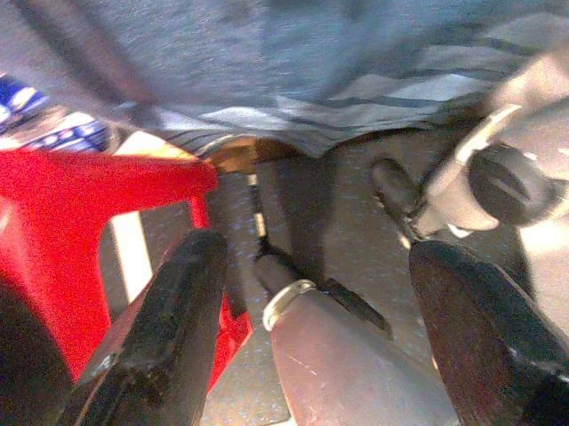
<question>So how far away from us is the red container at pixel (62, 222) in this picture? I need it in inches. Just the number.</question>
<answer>10</answer>
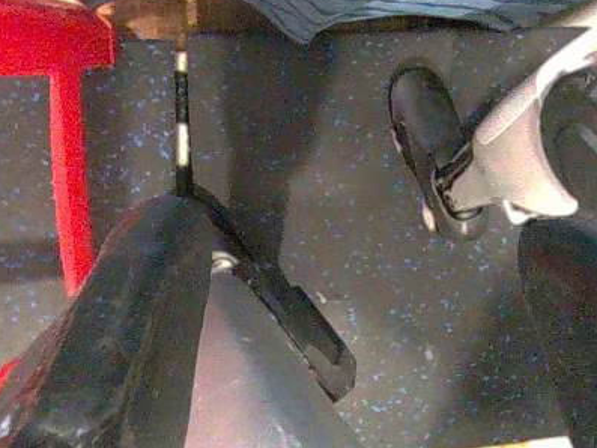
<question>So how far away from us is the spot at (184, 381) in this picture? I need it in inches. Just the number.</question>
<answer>3</answer>
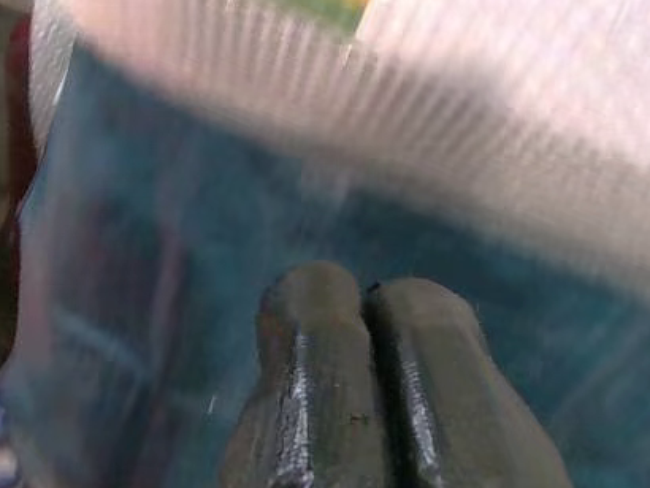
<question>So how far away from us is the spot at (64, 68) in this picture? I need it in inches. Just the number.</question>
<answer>11</answer>
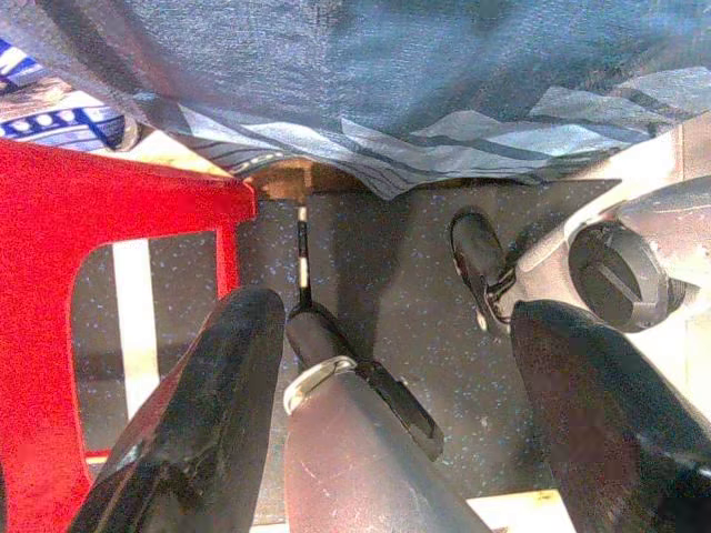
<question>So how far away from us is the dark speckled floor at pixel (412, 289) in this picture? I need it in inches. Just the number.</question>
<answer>27</answer>
